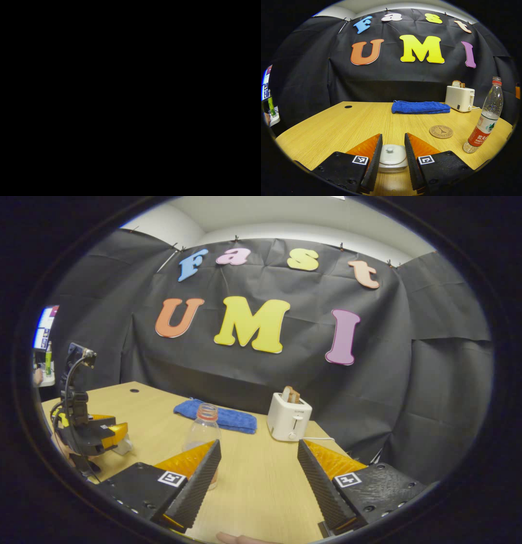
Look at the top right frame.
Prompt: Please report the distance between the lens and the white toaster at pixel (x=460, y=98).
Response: ~38.8 cm

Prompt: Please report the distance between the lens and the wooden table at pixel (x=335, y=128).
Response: ~26.1 cm

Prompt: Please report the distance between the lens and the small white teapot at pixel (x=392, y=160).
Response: ~7.5 cm

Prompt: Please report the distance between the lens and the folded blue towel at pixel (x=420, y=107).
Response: ~45.6 cm

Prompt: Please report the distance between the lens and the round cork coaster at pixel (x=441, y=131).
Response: ~23.6 cm

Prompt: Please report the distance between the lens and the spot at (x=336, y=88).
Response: ~68.8 cm

